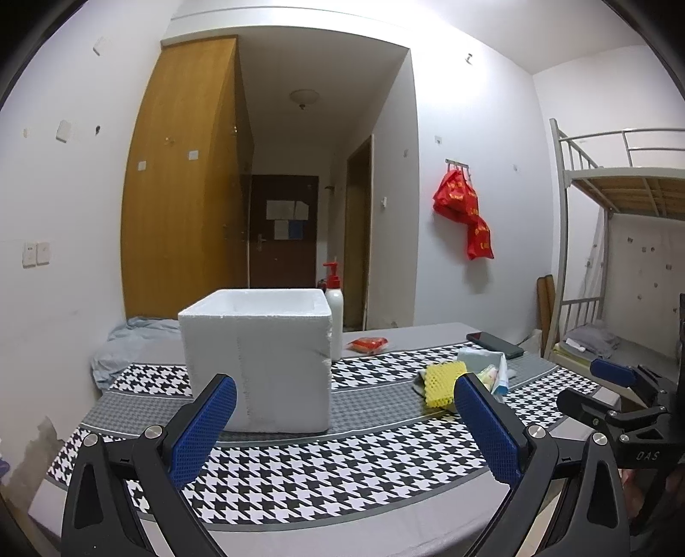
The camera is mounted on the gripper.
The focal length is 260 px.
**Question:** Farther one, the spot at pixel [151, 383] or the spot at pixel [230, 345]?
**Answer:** the spot at pixel [151, 383]

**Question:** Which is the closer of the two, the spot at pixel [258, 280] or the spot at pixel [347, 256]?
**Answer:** the spot at pixel [347, 256]

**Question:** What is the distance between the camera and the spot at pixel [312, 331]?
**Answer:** approximately 0.28 m

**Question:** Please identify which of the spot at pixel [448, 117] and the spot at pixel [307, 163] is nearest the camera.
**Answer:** the spot at pixel [448, 117]

